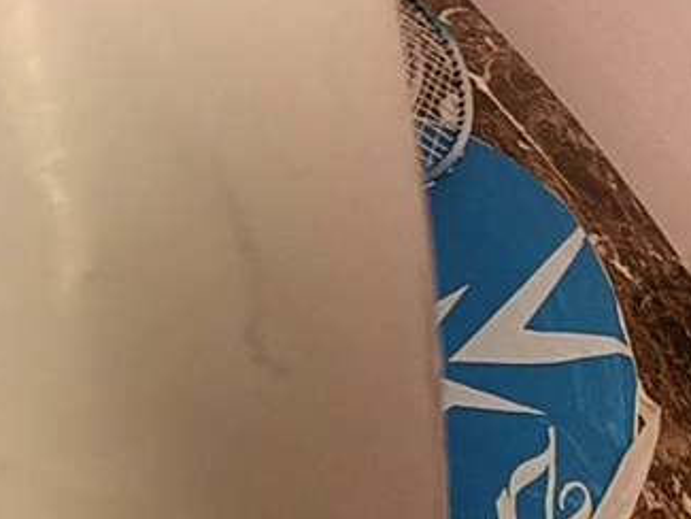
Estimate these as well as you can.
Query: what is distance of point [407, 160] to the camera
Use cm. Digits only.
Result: 7
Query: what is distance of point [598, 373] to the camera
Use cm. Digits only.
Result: 35
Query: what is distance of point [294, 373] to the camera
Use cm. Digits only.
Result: 6
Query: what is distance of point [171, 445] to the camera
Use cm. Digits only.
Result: 5
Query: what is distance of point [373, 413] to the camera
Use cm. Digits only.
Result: 6
